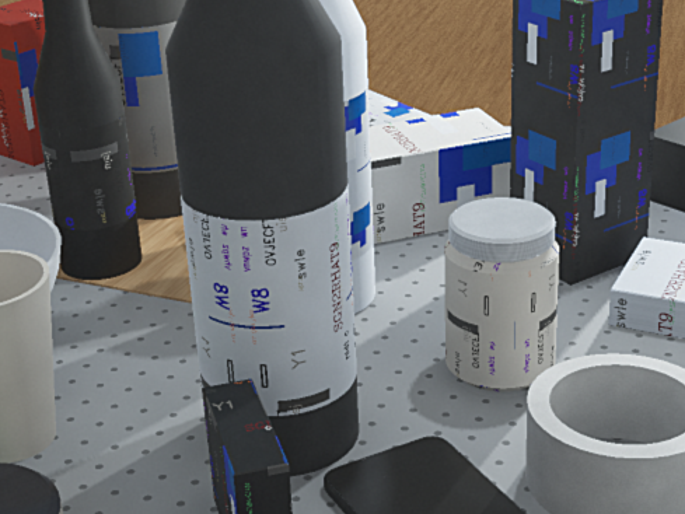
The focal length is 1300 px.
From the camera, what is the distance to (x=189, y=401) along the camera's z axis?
78.4cm

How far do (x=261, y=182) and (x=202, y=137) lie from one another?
0.036m

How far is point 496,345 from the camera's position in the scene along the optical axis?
0.759 meters

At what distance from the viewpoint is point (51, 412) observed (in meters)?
0.742

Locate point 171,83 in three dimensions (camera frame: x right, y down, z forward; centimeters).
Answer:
(-8.4, -8.6, 63.9)

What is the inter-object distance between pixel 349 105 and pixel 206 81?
20.3 cm

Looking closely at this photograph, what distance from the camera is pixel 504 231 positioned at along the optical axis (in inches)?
29.19

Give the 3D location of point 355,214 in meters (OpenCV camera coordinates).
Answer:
(0.008, -0.027, 0.840)

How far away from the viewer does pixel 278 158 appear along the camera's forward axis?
629 millimetres

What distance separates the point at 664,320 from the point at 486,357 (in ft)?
0.441

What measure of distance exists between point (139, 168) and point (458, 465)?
16.26 inches

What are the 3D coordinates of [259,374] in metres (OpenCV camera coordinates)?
(-0.043, 0.062, 0.683)

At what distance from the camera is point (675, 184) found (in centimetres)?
98.9

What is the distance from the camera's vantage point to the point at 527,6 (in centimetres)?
84.9

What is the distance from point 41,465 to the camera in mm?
730

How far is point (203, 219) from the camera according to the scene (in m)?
0.654
